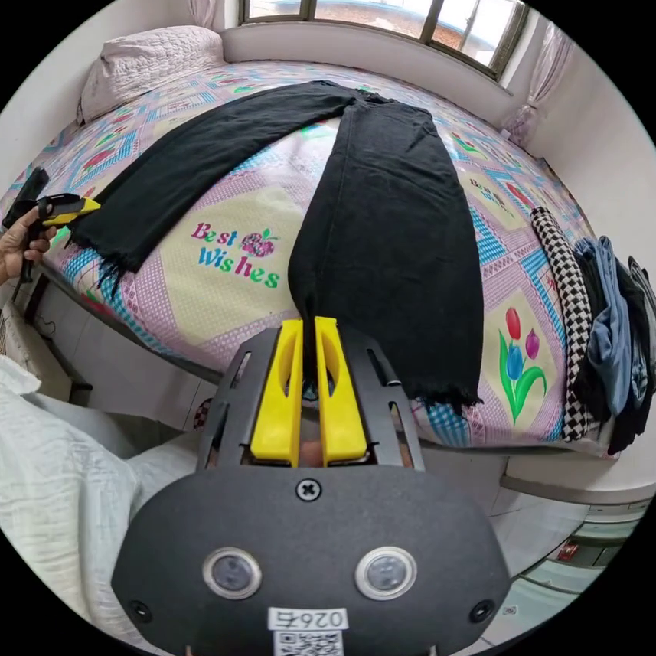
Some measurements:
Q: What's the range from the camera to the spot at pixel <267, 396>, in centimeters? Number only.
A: 7.5
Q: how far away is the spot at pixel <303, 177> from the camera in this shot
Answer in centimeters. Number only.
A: 22.4
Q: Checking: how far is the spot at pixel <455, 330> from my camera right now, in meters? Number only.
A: 0.183
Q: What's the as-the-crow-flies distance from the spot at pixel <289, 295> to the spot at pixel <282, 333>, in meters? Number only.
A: 0.079
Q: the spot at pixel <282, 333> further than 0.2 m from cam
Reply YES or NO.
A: NO
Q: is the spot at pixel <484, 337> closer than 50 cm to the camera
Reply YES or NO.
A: YES
